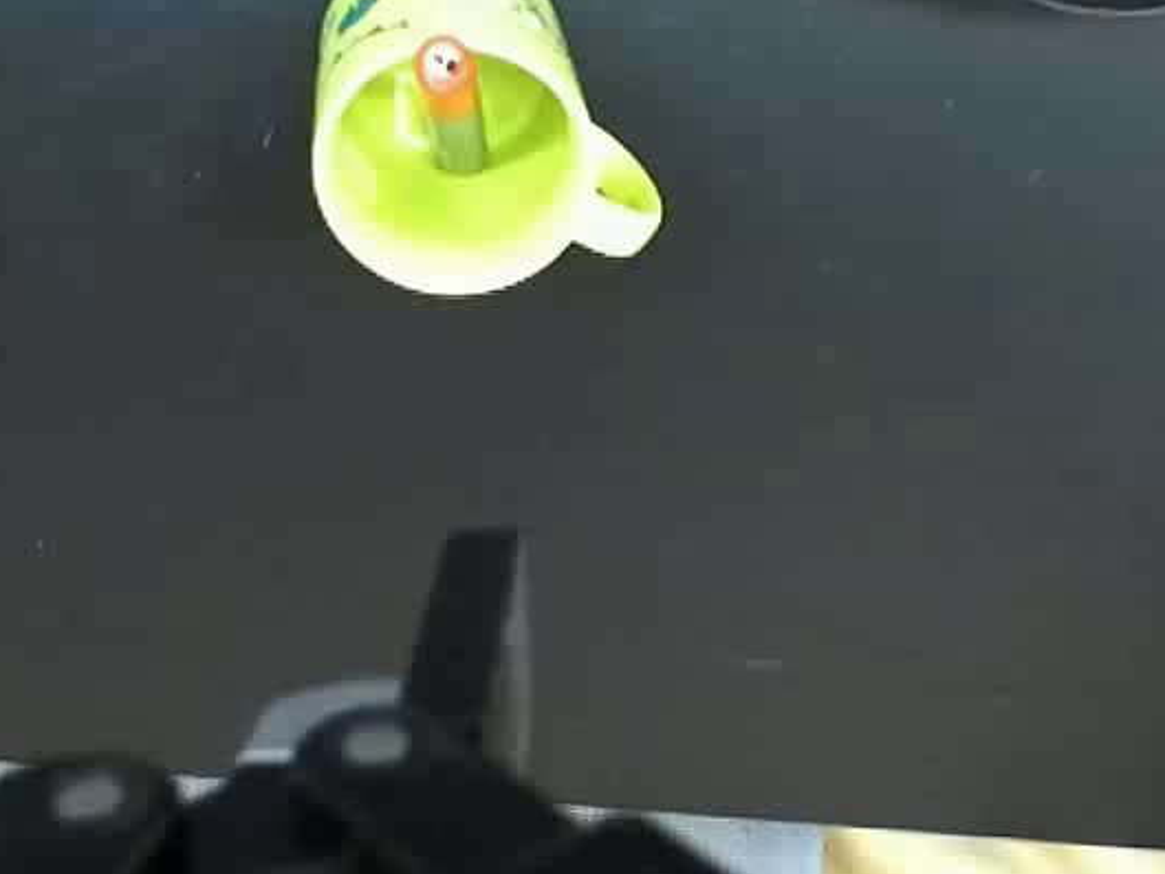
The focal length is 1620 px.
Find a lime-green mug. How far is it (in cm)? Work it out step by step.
Pixel: (373, 190)
Endpoints: (318, 207), (574, 63)
Size in the image = sqrt((574 - 318)^2 + (207 - 63)^2) = 294 px
Actual size: about 9.1 cm
Depth = focal length * actual size / size in the image = 1620 * 9.1 / 294 = 50.1 cm
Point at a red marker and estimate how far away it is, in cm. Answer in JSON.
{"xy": [454, 104], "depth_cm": 47.9}
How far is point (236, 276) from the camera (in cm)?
60.6
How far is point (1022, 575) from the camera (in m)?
0.755
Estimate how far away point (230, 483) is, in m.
0.658
